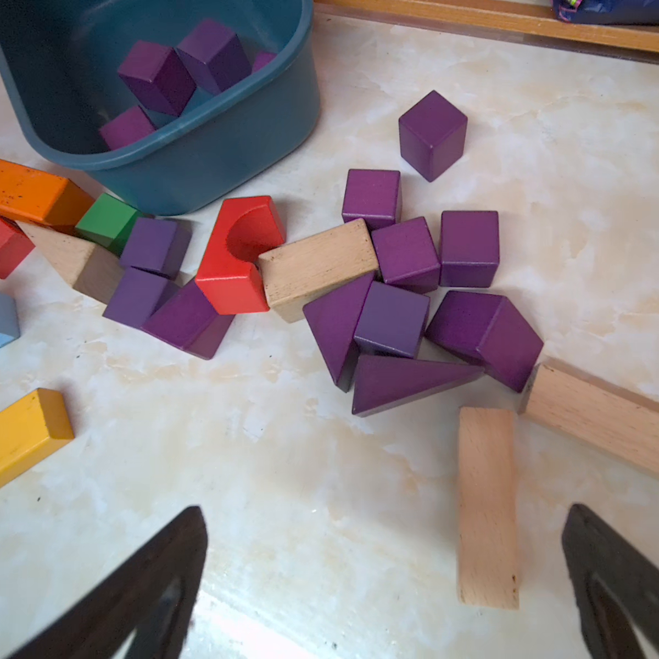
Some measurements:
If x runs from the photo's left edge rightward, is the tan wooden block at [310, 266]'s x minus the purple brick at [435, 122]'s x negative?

yes

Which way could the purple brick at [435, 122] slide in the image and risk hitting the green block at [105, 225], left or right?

left

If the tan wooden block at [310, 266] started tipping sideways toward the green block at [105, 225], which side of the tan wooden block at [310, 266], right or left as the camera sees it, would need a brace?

left

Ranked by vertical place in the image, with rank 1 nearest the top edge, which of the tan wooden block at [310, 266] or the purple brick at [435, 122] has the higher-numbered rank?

the tan wooden block

